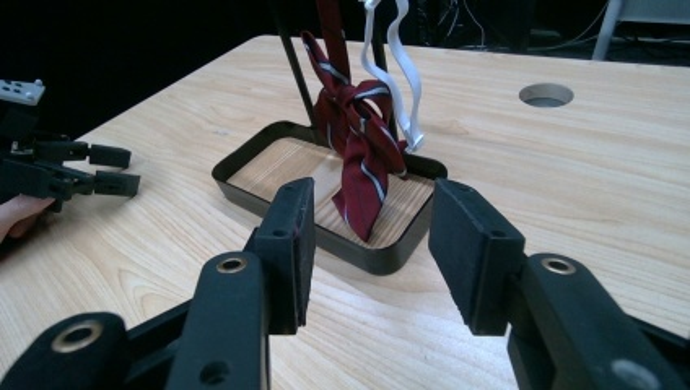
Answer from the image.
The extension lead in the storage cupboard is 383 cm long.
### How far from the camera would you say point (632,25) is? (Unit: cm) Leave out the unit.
162.8

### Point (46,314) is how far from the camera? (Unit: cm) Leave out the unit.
28.5

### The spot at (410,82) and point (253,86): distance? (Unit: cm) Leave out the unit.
37.6

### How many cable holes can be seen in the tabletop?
Just one

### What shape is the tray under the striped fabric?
It is a rectangle with rounded corners.

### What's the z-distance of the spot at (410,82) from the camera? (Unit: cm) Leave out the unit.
20.7

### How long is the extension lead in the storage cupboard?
383 cm

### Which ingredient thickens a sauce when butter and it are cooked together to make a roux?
Flour

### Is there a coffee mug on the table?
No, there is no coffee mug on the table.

